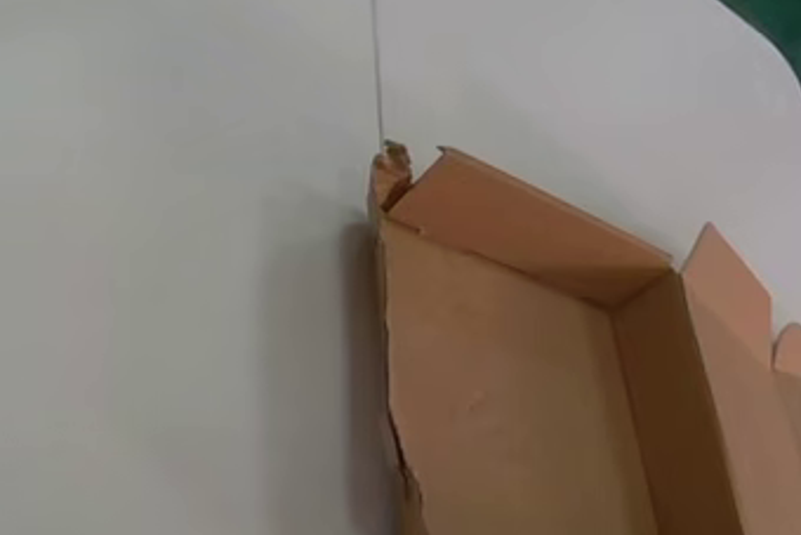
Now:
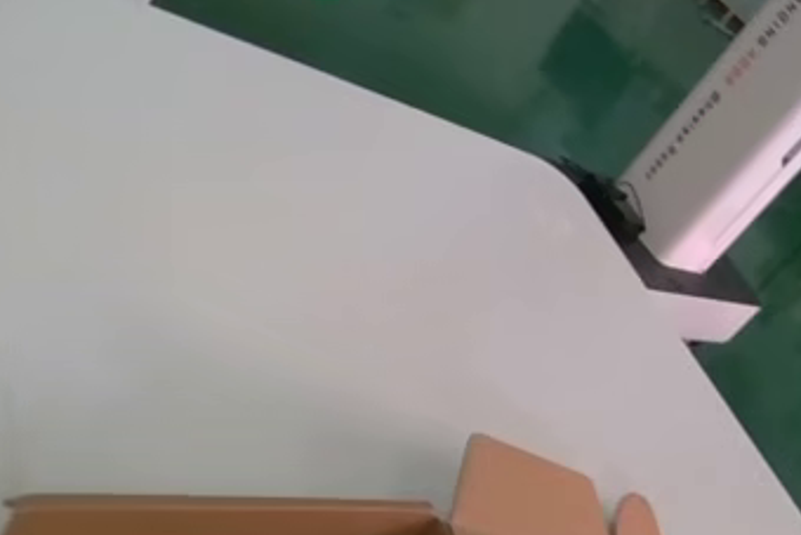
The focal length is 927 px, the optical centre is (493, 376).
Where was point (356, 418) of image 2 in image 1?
[604, 198]
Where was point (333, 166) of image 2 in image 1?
out of view
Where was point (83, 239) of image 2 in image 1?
[434, 4]
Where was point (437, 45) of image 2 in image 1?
out of view
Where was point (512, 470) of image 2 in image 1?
[724, 261]
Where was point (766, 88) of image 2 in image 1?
out of view
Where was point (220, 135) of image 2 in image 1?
out of view
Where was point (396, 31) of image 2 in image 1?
out of view
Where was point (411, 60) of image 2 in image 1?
out of view
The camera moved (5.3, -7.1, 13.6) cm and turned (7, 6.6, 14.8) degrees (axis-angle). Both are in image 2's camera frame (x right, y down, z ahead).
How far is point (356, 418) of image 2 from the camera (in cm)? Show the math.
Same point in image 1: (604, 198)
Lens distortion: small
Without the rotation = (604, 198) rotated by (-7, -6.6, -14.8) degrees = (463, 304)
Shift in y = 304 - 418 = -114 px
Pixels from centre = 304 - 376 = -72 px
Depth = (focal length * move down - pixels from centre * move ahead) / shift = (927 * (-7.1) - (-72) * 13.6) / (-114) = (-6581.7 - (-979.2)) / (-114) = -5602.5 / (-114) = 49.1 cm
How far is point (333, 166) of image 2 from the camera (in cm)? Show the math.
Same point in image 1: out of view, so can't triangulate
Estimated depth ~ 67.2 cm
